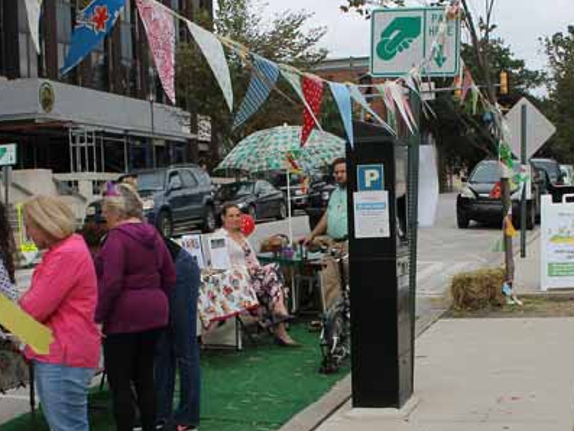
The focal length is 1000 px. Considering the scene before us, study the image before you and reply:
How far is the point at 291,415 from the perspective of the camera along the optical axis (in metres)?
7.42

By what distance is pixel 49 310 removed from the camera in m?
4.77

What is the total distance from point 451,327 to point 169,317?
4.87m

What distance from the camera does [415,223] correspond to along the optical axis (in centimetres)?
769

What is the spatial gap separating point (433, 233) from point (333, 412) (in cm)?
1902

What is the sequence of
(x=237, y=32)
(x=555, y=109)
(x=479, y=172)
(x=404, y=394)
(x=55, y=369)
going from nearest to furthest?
(x=55, y=369) < (x=404, y=394) < (x=479, y=172) < (x=555, y=109) < (x=237, y=32)

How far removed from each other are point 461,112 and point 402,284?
7689 mm

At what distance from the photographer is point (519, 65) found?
71783 mm

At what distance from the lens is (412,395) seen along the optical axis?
24.6ft

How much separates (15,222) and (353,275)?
64.6 ft

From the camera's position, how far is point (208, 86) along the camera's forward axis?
40402 mm

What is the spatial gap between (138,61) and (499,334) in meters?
41.2

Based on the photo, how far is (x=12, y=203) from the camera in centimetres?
2956

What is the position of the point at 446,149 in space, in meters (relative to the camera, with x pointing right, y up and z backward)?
(10.92, 4.51, -68.05)

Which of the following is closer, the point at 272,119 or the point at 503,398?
the point at 503,398

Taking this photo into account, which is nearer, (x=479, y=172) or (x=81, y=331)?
(x=81, y=331)

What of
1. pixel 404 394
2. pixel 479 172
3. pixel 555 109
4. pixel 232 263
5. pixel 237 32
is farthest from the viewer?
pixel 237 32

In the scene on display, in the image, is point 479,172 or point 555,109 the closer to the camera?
point 479,172

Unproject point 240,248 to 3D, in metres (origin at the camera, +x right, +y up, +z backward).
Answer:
(-0.45, -0.32, -9.79)

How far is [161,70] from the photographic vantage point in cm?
666

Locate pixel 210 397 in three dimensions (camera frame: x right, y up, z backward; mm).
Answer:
(-612, -1457, -8049)

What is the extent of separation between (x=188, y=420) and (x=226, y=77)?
2.36 metres

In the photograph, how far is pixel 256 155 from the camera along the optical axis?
1691cm
